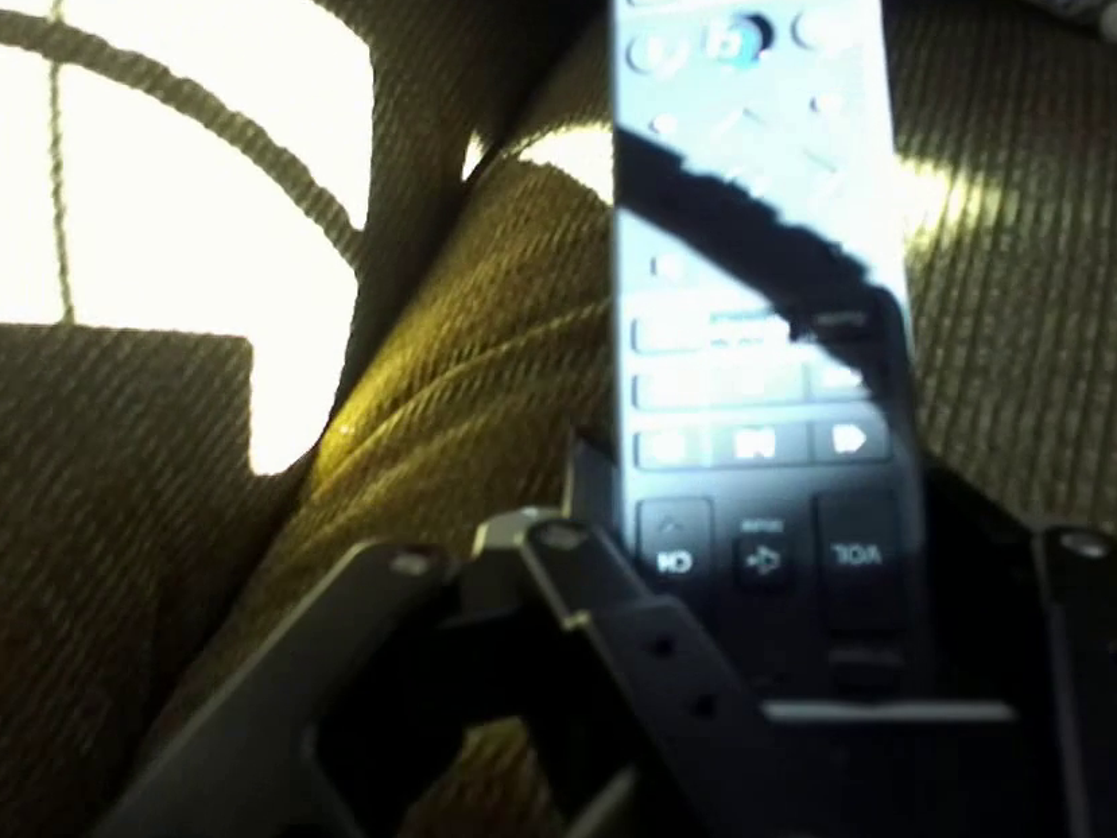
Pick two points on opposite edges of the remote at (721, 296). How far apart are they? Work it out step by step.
True size ≈ 4.3 cm
Opposite edges: (616, 301), (905, 290)
Apparent size = sqrt((905 - 616)^2 + (301 - 290)^2) = 289 px
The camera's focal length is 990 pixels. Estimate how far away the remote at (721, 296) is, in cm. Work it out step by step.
Distance from the camera = focal length * true size / apparent size = 990 * 4.3 / 289 = 14.7 cm
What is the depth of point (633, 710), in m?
0.087
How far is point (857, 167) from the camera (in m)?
0.153
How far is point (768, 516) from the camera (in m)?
0.140
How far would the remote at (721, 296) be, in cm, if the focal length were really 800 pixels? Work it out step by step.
Distance from the camera = focal length * true size / apparent size = 800 * 4.3 / 289 = 11.9 cm
